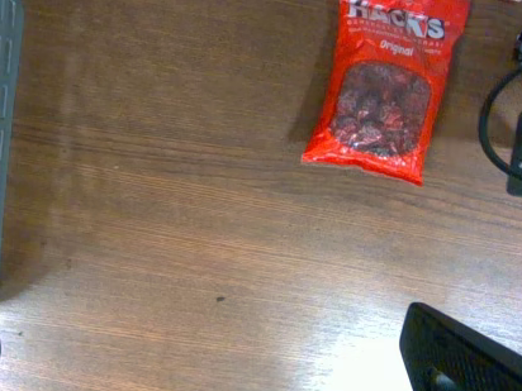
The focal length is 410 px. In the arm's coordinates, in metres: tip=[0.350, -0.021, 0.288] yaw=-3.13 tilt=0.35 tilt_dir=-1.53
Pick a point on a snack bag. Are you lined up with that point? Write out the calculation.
Snack bag: pixel (402, 19)
Where the gripper would land: (205, 184)
Gap right in the picture ≈ 0.165 m
Gap up in the picture ≈ 0.145 m
Picture right, in the arm's axes = (cos(yaw), sin(yaw)) = (cos(-3.13), sin(-3.13)) = (-1.000, -0.012)
Picture up, in the arm's axes = (-sin(yaw), cos(yaw)) = (0.012, -1.000)
Move = gap right * picture right + gap up * picture up = 0.165 * (-1.000, -0.012) + 0.145 * (0.012, -1.000) = (-0.163, -0.147) m
Target = tip + move = (0.350, -0.021) + (-0.163, -0.147) = (0.187, -0.168) m
Length of the move = sqrt((-0.163)^2 + (-0.147)^2) = 0.219 m
Lined up (within 0.02 m)? 0.219 >= 0.02, so no
